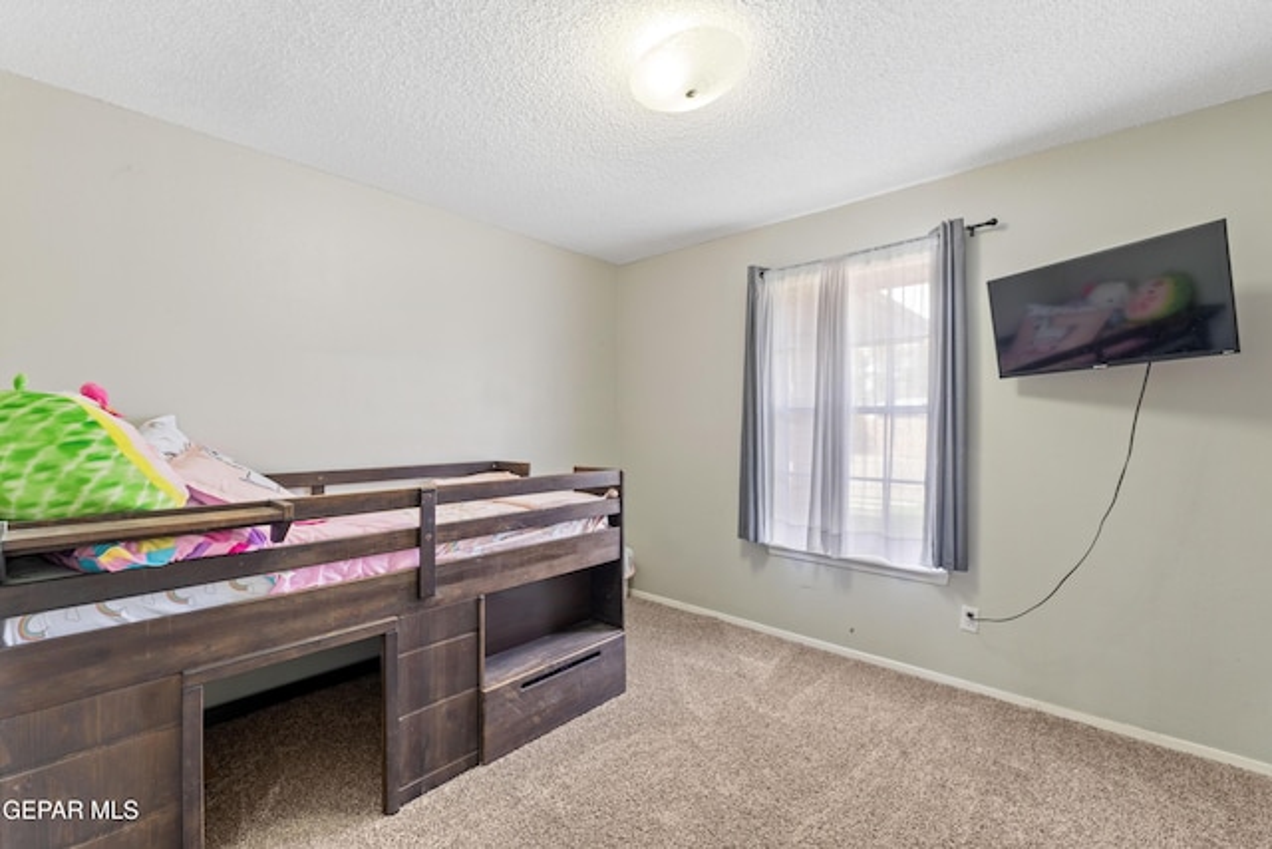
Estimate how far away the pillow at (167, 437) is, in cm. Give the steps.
Endpoints: (153, 417), (177, 456)
Actual size ≈ 16.2 cm
Size in pixels = sqrt((177 - 153)^2 + (456 - 417)^2) = 46 px
Focal length ≈ 540 px
Distance from the camera = focal length * actual size / size in pixels = 540 * 16.2 / 46 = 190.2 cm
